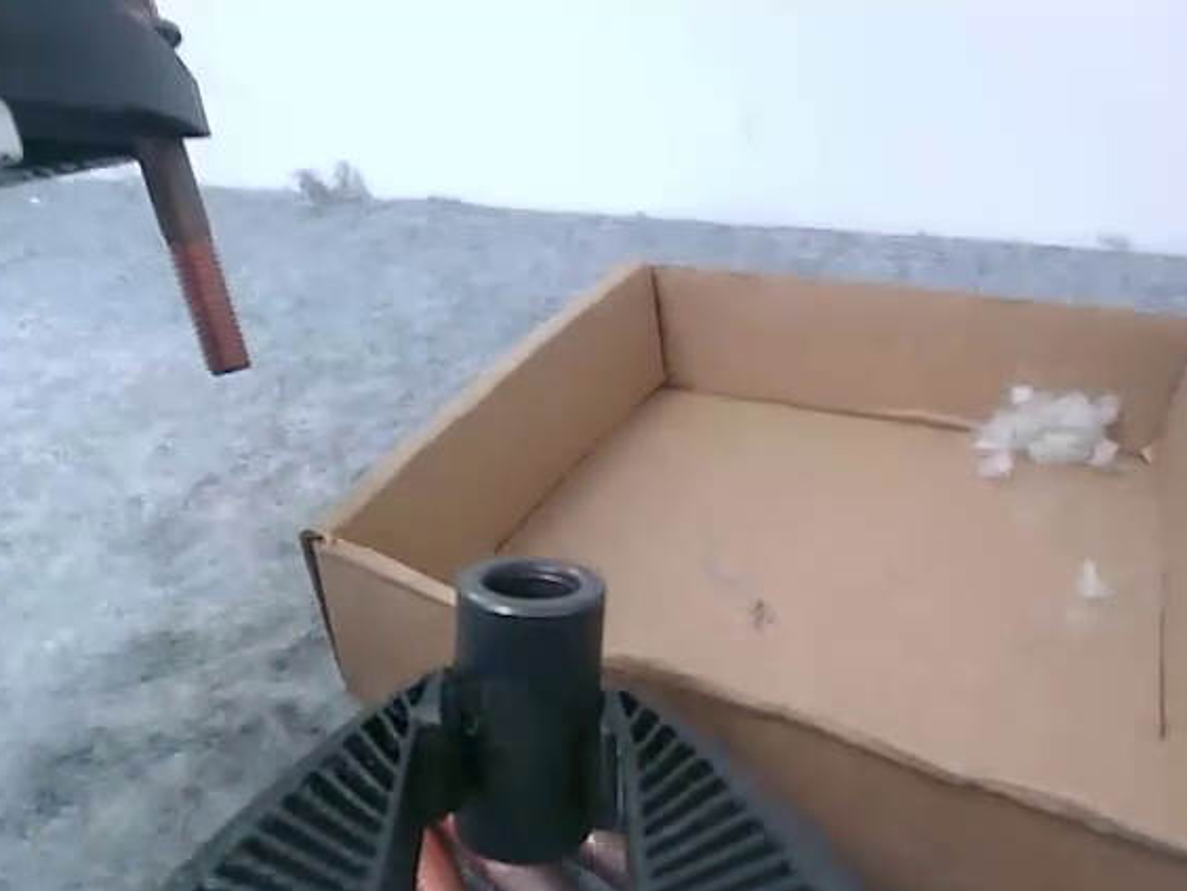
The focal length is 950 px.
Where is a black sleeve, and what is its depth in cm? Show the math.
Location: (527, 704)
Edges: (521, 862), (524, 559)
Apparent span = √((524 - 521)² + (862 - 559)²) = 303 px
Actual span ≈ 3.7 cm
Depth = focal length · actual span / apparent span = 950 · 3.7 / 303 = 11.6 cm
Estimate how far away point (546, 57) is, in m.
0.43
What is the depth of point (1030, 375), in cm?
24.6
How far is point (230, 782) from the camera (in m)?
0.18
